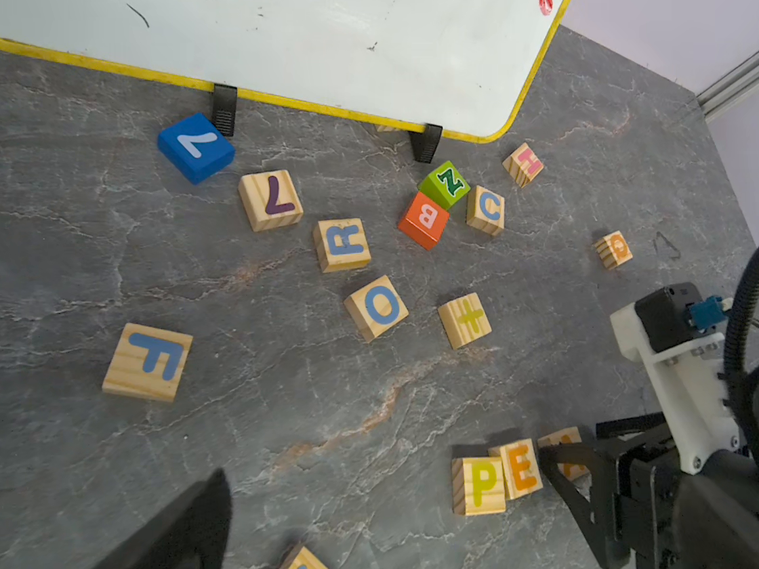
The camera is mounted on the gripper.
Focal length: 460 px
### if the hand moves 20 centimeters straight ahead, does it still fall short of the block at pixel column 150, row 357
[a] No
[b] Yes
a

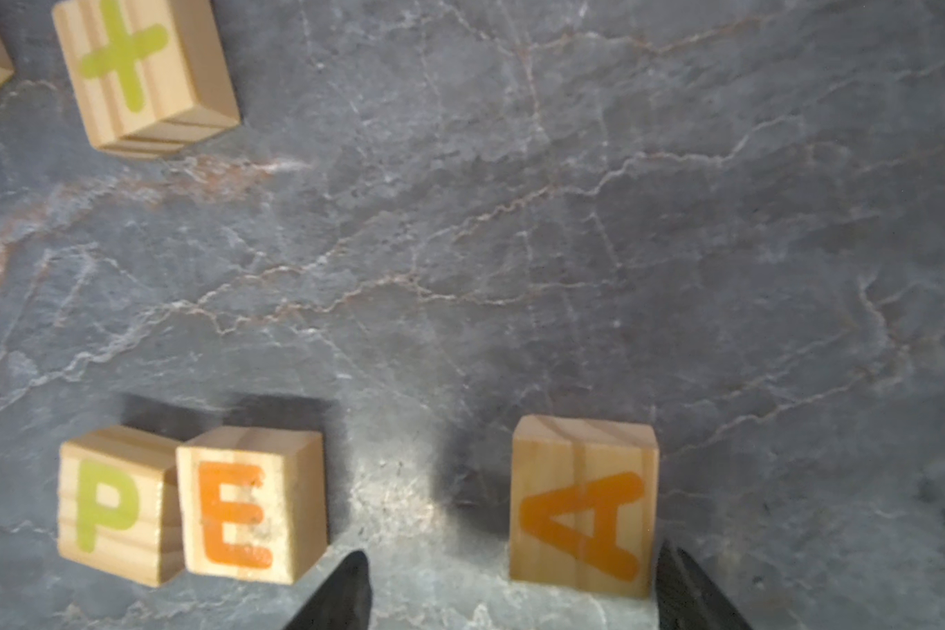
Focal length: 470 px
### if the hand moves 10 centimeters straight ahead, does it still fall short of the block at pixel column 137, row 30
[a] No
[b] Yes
a

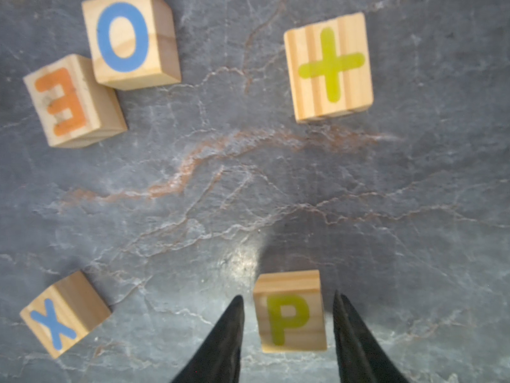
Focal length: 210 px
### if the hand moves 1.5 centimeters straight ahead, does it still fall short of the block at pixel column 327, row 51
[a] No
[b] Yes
b

